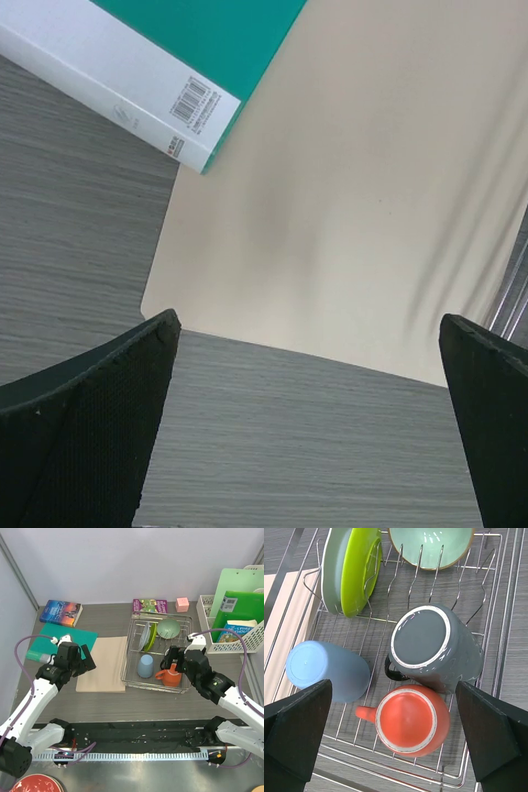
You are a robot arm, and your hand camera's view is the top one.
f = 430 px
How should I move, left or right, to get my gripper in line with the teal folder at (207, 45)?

Going by the photo, left.

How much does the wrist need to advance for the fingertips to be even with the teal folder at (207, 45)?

About 173 millimetres.

